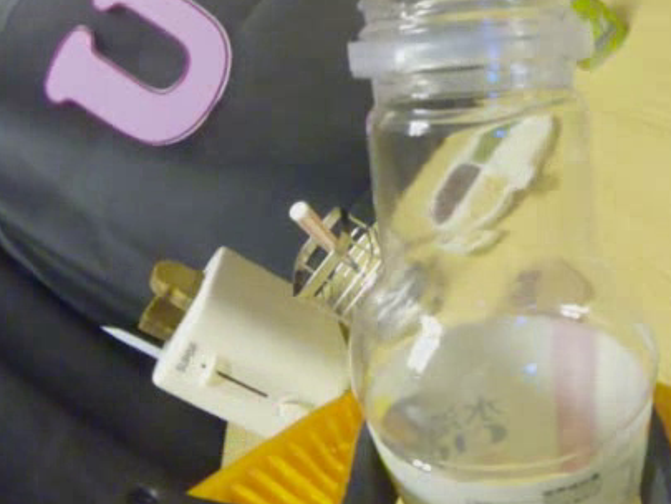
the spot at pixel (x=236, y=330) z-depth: 0.437 metres
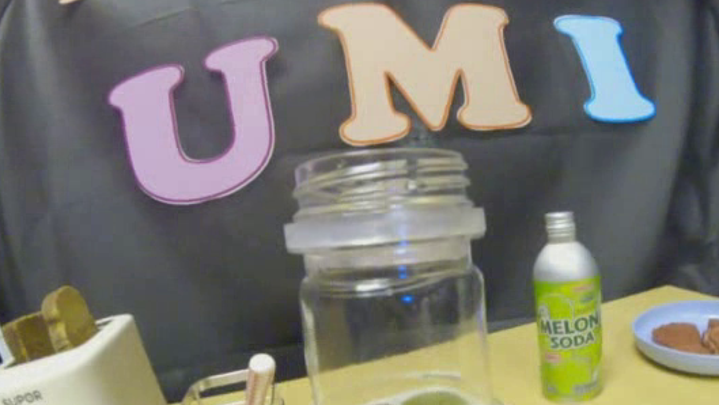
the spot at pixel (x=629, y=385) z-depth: 0.338 metres
